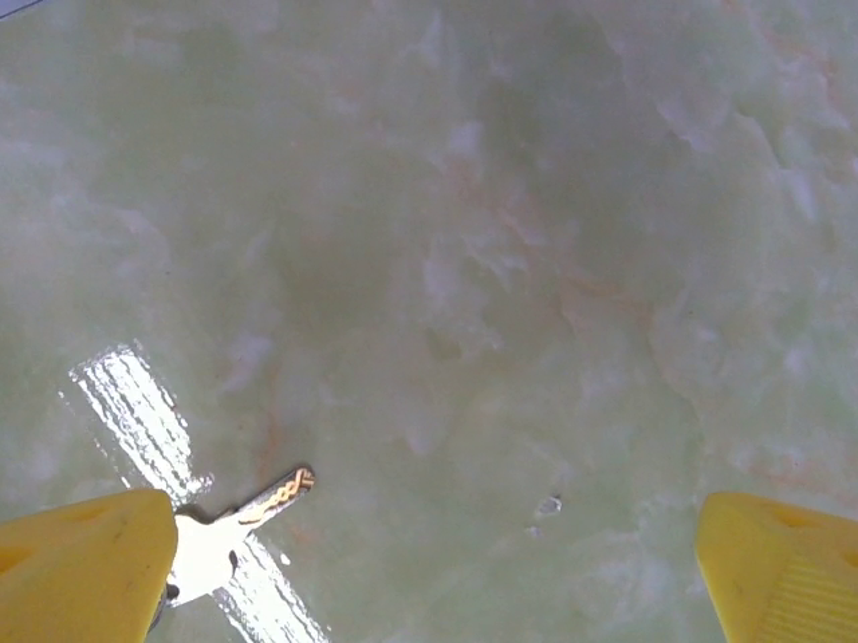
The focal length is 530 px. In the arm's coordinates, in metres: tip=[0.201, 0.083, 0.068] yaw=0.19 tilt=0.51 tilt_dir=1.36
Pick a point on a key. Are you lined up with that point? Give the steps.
Key: pixel (244, 523)
Where the gripper would land: (393, 414)
Gap right in the picture ≈ -0.042 m
Gap up in the picture ≈ -0.030 m
Picture right, in the arm's axes = (cos(yaw), sin(yaw)) = (cos(0.19), sin(0.19)) = (0.982, 0.189)
Picture up, in the arm's axes = (-sin(yaw), cos(yaw)) = (-0.189, 0.982)
Move = gap right × picture right + gap up × picture up = -0.042 × (0.982, 0.189) + (-0.030) × (-0.189, 0.982) = (-0.036, -0.037) m
Target = tip + move = (0.201, 0.083) + (-0.036, -0.037) = (0.165, 0.046) m
Length of the move = √((-0.036)² + (-0.037)²) = 0.052 m
Lined up (within 0.02 m)? 0.052 ≥ 0.02, so no
